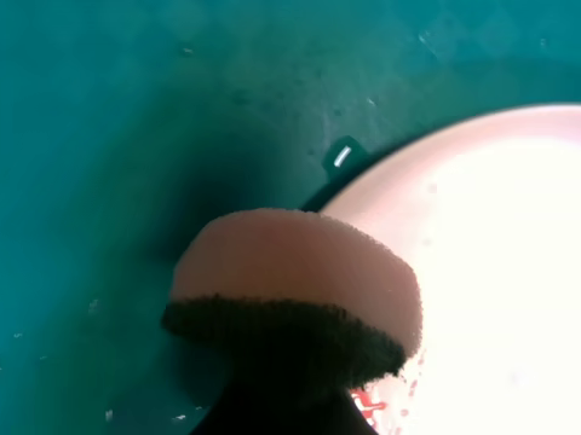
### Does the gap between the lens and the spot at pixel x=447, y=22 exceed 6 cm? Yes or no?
yes

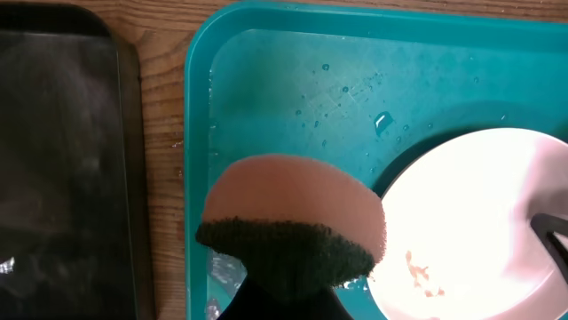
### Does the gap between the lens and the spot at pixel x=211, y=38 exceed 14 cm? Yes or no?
yes

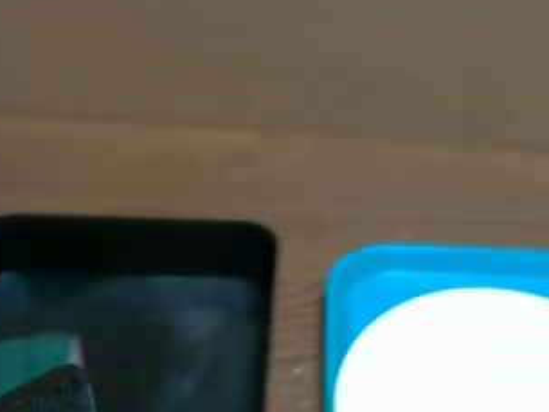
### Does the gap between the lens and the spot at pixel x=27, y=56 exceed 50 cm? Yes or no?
yes

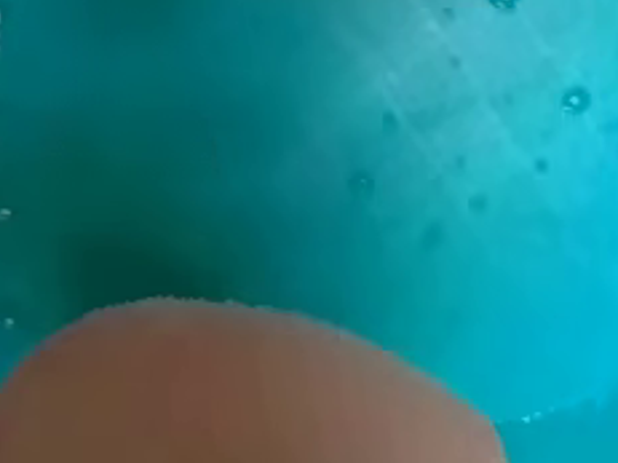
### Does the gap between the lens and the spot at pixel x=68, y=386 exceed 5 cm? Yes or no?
yes

